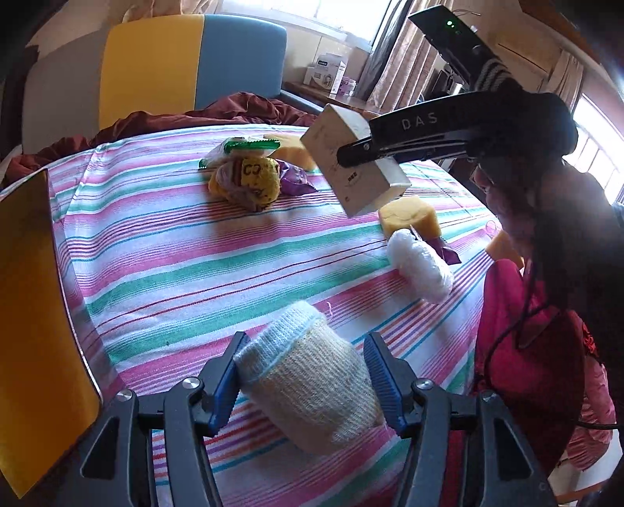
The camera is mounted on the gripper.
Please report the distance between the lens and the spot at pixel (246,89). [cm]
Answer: 72.4 centimetres
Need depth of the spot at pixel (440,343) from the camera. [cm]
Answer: 17.9 centimetres
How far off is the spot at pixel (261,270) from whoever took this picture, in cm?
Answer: 18.0 centimetres
